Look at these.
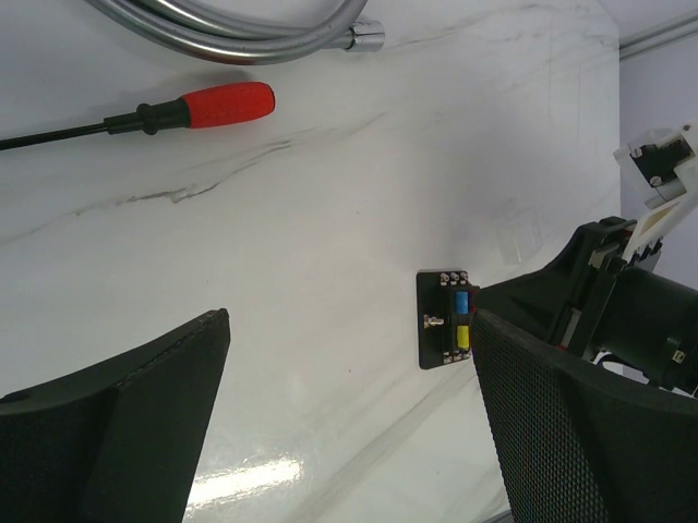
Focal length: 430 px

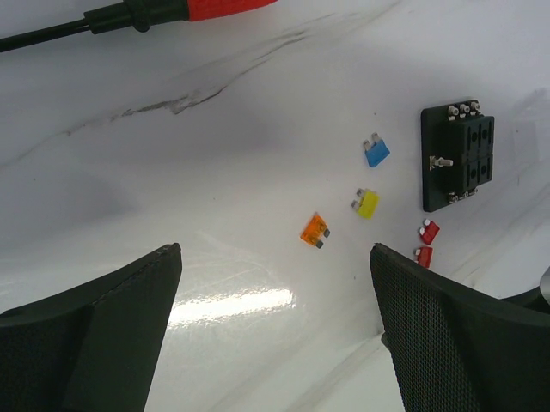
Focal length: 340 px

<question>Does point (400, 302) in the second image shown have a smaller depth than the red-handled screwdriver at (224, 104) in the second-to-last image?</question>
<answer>Yes</answer>
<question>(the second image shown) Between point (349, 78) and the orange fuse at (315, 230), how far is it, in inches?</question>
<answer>4.1 inches</answer>
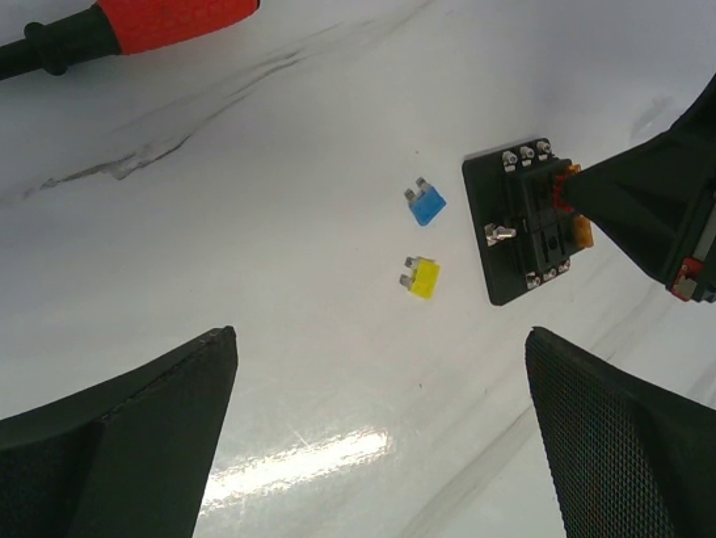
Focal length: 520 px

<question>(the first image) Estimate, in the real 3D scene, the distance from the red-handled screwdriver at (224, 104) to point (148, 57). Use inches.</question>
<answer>1.9 inches</answer>
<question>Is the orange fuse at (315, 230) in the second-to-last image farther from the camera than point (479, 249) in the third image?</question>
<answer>No</answer>
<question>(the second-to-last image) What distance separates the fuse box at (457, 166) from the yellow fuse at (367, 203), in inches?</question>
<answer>3.5 inches</answer>
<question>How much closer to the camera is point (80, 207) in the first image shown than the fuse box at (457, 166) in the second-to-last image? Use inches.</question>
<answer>2.2 inches</answer>
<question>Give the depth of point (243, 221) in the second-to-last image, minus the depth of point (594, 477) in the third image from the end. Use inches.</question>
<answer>5.1 inches</answer>
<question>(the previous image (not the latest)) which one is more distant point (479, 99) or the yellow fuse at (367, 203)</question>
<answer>Point (479, 99)</answer>
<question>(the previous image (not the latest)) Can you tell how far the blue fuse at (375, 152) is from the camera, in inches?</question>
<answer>9.5 inches</answer>
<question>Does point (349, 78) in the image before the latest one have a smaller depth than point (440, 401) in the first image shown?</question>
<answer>Yes</answer>
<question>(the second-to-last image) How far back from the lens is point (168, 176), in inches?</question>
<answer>6.9 inches</answer>
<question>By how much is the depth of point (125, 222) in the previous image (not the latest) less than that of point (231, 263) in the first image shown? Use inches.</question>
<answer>3.9 inches</answer>
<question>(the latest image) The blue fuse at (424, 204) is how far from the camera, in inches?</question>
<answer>10.4 inches</answer>
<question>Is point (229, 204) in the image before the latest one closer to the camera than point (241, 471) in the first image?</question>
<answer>Yes</answer>
